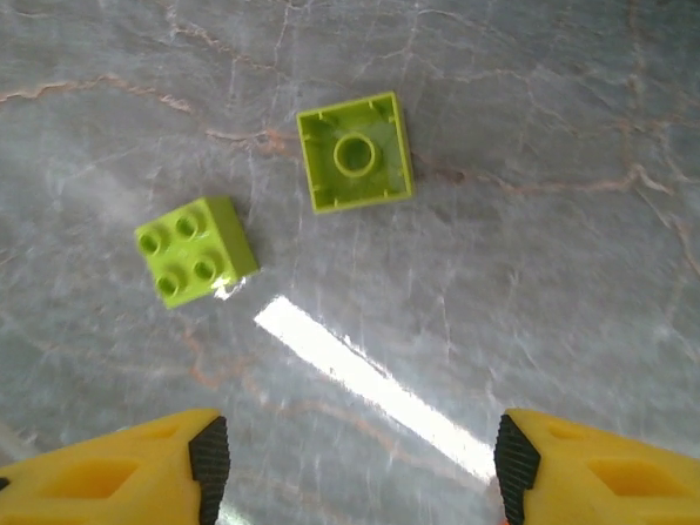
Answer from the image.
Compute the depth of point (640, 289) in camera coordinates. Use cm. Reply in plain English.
The camera is 14.9 centimetres from point (640, 289).

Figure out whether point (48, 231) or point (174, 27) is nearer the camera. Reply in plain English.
Pretty sure it's point (174, 27).

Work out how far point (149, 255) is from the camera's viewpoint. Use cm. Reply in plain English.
The depth is 16.3 centimetres.

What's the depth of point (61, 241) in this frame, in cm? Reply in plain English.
About 19.8 centimetres.

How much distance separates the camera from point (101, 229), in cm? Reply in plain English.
About 19.3 centimetres.

